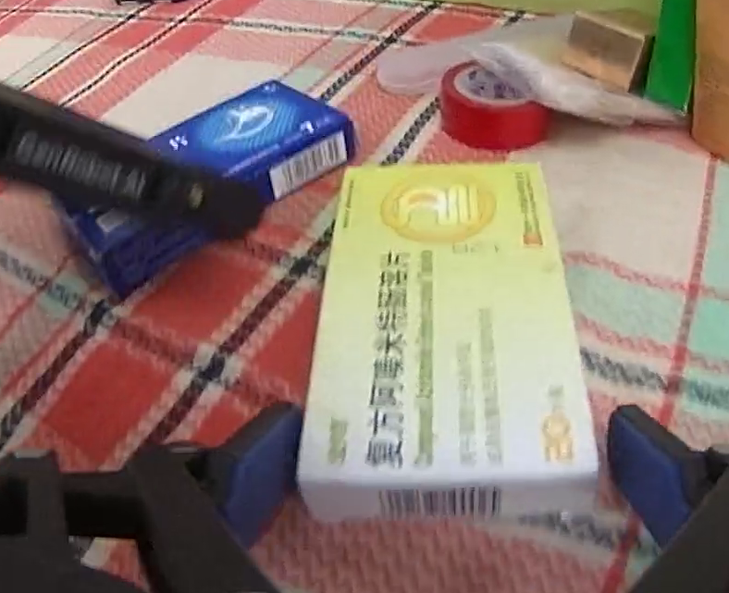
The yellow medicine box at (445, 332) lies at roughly 17 centimeters from the camera.
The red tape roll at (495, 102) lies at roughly 25 centimeters from the camera.
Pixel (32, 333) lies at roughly 21 centimeters from the camera.
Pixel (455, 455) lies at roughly 14 centimeters from the camera.
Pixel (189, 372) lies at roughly 20 centimeters from the camera.
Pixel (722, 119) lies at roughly 23 centimeters from the camera.
